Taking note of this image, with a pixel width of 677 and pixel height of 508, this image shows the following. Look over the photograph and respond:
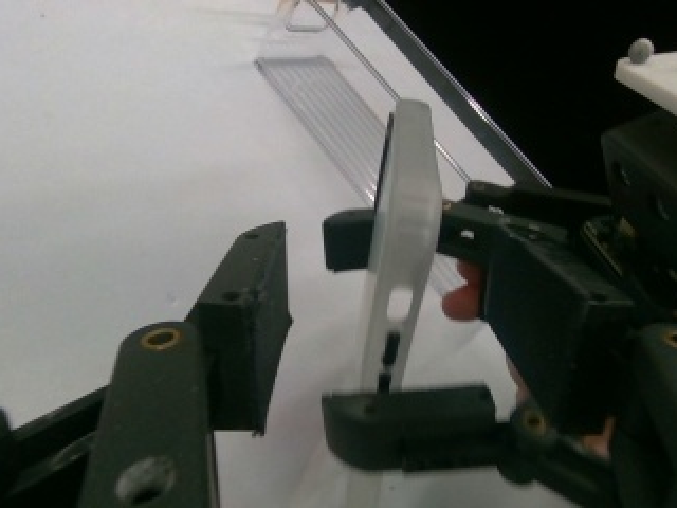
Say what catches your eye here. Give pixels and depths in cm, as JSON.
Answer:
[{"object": "case", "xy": [407, 244], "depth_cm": 9.6}]

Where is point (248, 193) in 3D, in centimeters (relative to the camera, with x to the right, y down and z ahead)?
(-5.5, -3.7, 28.3)

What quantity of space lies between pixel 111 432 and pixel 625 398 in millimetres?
76

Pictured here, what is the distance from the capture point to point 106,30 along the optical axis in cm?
29.8

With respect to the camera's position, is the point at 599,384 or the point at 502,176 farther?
the point at 502,176

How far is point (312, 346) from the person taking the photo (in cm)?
24.4

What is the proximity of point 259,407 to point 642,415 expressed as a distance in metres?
0.061

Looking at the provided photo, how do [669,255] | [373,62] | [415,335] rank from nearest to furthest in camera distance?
[669,255]
[415,335]
[373,62]

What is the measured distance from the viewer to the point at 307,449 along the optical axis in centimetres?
21.2

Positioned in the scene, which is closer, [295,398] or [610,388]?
[610,388]

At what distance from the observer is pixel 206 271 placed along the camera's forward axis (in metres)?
0.237

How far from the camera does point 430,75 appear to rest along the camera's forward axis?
515 millimetres

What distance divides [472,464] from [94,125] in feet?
0.817

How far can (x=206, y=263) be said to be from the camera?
0.786 feet

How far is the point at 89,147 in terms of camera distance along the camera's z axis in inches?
9.51

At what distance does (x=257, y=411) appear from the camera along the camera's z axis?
0.081 metres

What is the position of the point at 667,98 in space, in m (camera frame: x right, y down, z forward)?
(0.095, -0.045, 0.130)

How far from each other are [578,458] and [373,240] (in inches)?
3.65
